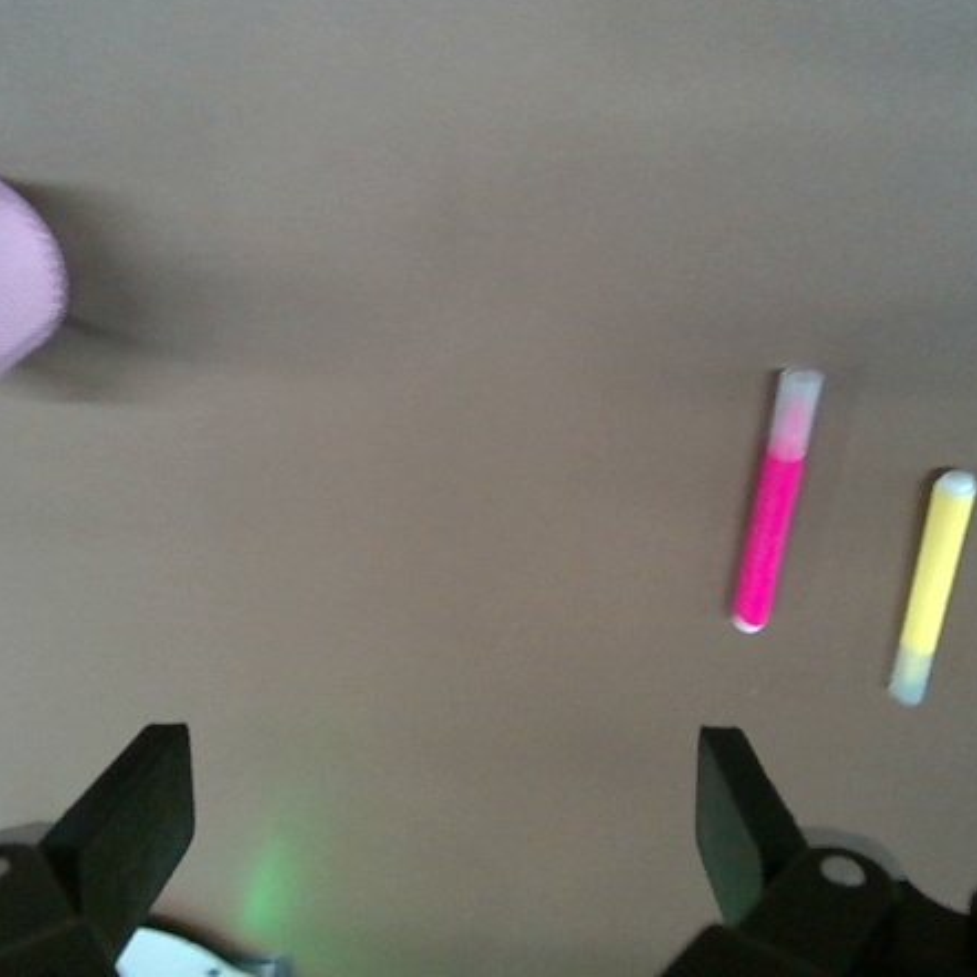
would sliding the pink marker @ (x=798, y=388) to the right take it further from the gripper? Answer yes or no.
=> Yes.
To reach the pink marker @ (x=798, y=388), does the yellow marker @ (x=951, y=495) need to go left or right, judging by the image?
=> Left.
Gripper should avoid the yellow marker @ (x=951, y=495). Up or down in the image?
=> Down.
